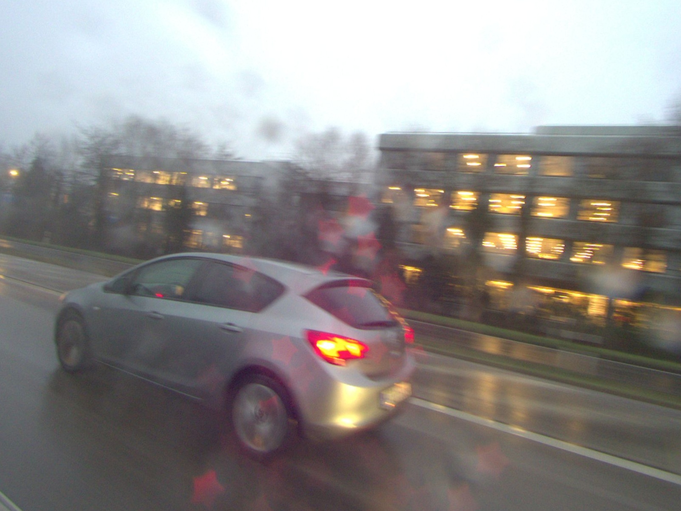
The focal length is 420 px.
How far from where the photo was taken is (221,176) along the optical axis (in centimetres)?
3274

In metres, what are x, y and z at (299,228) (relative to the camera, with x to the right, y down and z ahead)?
(-3.24, -2.07, 33.25)

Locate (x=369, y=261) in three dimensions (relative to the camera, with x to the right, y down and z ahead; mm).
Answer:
(1729, 334, 25204)

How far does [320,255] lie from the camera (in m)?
29.7

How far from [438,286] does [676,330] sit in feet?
35.7

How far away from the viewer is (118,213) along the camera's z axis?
107 feet

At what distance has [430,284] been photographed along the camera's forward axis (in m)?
23.9

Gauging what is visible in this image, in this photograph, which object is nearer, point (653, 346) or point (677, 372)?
point (677, 372)

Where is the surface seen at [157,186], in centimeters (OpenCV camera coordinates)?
(-1326, -480, 3043)

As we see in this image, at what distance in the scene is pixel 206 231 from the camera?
35.2 m

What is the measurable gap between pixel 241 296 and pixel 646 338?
72.7 ft

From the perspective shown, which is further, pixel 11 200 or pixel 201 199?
pixel 201 199

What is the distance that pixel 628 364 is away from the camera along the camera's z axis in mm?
14492

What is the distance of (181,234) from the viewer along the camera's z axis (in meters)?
38.2

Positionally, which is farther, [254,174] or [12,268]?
[254,174]

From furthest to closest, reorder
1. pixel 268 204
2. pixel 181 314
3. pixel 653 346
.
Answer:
pixel 268 204, pixel 653 346, pixel 181 314

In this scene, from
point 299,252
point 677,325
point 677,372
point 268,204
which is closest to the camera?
point 677,372

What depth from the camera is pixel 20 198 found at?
22.3 m

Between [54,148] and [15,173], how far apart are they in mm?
2268

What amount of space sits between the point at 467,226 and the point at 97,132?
2845 cm

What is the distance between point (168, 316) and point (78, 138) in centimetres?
4072

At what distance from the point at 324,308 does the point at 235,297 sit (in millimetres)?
889

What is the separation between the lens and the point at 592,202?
23084 millimetres
